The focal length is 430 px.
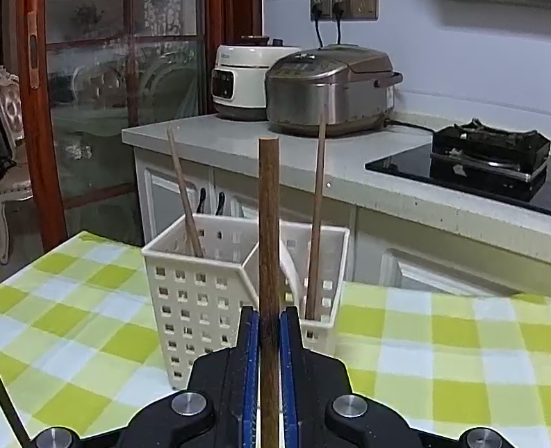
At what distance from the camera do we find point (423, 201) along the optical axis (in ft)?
1.936

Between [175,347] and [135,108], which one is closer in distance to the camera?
[175,347]

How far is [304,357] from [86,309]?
1.538 feet

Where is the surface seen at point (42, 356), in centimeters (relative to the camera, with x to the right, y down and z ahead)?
(-25.2, 14.5, 40.1)

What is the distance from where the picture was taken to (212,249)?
1.279 ft

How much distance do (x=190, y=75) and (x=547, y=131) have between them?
48.02 inches

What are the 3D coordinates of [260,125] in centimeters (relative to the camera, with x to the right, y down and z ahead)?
(-4.0, -27.5, 117.7)

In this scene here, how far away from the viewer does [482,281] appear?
580 mm

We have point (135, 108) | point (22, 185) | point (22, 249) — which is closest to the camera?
point (135, 108)

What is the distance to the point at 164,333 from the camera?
34.4cm

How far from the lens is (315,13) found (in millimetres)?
1303

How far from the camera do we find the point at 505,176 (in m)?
0.687

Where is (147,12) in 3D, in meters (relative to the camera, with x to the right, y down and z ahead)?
(-0.432, -0.716, 1.287)

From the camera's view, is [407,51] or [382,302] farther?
[407,51]

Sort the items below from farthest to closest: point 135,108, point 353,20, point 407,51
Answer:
point 135,108
point 353,20
point 407,51

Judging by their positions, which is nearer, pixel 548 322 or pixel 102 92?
pixel 548 322

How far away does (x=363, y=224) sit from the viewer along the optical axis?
706 millimetres

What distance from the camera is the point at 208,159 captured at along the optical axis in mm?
922

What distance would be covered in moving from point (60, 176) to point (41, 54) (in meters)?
0.386

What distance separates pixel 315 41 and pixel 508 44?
64.8cm

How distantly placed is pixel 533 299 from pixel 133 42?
4.392 feet

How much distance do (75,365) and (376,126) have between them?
3.002 feet

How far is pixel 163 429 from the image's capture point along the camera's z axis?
0.071 metres
